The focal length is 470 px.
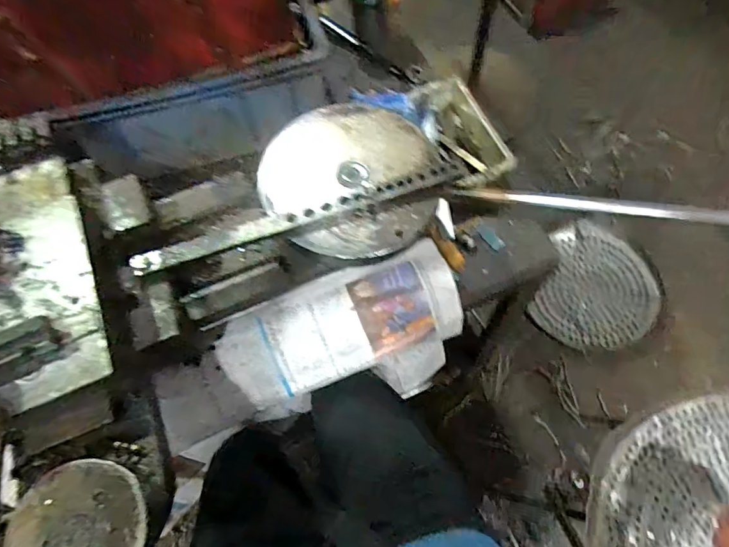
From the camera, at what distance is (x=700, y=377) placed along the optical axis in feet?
3.989

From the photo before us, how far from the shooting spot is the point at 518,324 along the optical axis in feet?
4.065

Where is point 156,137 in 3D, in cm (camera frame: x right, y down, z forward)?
(-27.0, -17.8, 63.0)

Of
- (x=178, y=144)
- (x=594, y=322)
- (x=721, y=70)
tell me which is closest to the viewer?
(x=178, y=144)

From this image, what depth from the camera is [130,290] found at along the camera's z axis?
0.458m

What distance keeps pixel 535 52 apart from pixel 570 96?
0.223 m

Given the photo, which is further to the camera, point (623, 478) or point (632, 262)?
point (632, 262)

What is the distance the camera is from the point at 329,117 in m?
0.533

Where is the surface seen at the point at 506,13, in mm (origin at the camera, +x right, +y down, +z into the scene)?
(529, -967, 1735)

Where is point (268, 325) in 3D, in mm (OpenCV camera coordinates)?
(-109, 60, 548)

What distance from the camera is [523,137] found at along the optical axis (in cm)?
192.0

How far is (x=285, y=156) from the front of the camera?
20.08 inches

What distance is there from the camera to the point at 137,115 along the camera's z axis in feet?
1.972

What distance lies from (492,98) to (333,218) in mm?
1623

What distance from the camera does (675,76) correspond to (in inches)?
67.01

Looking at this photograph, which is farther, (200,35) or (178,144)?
(178,144)

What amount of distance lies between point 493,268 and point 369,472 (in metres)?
0.295

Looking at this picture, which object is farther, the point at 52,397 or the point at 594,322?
the point at 594,322

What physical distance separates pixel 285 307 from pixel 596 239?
43.45 inches

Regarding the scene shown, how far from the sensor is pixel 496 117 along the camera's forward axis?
1.870 metres

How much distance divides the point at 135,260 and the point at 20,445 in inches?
6.77

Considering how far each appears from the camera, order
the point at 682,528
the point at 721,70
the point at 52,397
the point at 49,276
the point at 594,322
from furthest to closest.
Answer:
the point at 721,70 → the point at 594,322 → the point at 682,528 → the point at 49,276 → the point at 52,397

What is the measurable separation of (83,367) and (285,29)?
1.488 feet
